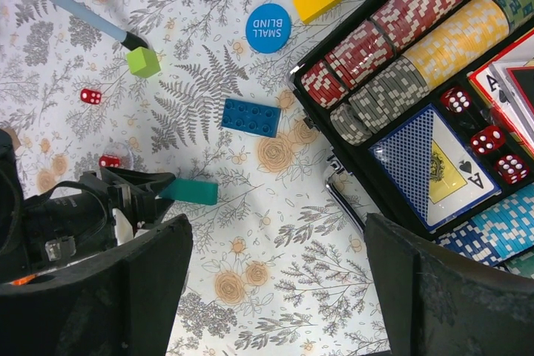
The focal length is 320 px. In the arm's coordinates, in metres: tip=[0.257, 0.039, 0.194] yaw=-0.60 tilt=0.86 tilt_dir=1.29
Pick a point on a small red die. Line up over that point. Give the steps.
Small red die: pixel (511, 167)
Going straight down, the gripper lands at: (344, 186)
Error right in the image ≈ 0.138 m
Error up in the image ≈ 0.022 m
Image right, in the arm's axes = (cos(yaw), sin(yaw)) = (cos(-0.60), sin(-0.60)) = (0.825, -0.565)
Image up, in the arm's axes = (-sin(yaw), cos(yaw)) = (0.565, 0.825)
Move = error right · image right + error up · image up = 0.138 · (0.825, -0.565) + 0.022 · (0.565, 0.825) = (0.126, -0.060) m
New position = tip + move = (0.257, 0.039) + (0.126, -0.060) = (0.383, -0.021) m
Length of the move = √(0.126² + (-0.060)²) = 0.140 m
Lined up already (within 0.02 m)? 0.140 ≥ 0.02, so no
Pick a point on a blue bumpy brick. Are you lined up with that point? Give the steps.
Blue bumpy brick: pixel (249, 118)
Going straight down, the gripper lands at: (344, 186)
Error right in the image ≈ -0.099 m
Error up in the image ≈ 0.073 m
Image right, in the arm's axes = (cos(yaw), sin(yaw)) = (cos(-0.60), sin(-0.60)) = (0.825, -0.565)
Image up, in the arm's axes = (-sin(yaw), cos(yaw)) = (0.565, 0.825)
Move = error right · image right + error up · image up = -0.099 · (0.825, -0.565) + 0.073 · (0.565, 0.825) = (-0.040, 0.116) m
New position = tip + move = (0.257, 0.039) + (-0.040, 0.116) = (0.217, 0.155) m
Length of the move = √((-0.040)² + 0.116²) = 0.123 m
Lined up (within 0.02 m)? 0.123 ≥ 0.02, so no
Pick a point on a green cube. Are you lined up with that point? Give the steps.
Green cube: pixel (142, 59)
Going straight down, the gripper lands at: (344, 186)
Error right in the image ≈ -0.227 m
Error up in the image ≈ 0.144 m
Image right, in the arm's axes = (cos(yaw), sin(yaw)) = (cos(-0.60), sin(-0.60)) = (0.825, -0.565)
Image up, in the arm's axes = (-sin(yaw), cos(yaw)) = (0.565, 0.825)
Move = error right · image right + error up · image up = -0.227 · (0.825, -0.565) + 0.144 · (0.565, 0.825) = (-0.106, 0.247) m
New position = tip + move = (0.257, 0.039) + (-0.106, 0.247) = (0.151, 0.286) m
Length of the move = √((-0.106)² + 0.247²) = 0.269 m
Lined up (within 0.02 m)? 0.269 ≥ 0.02, so no
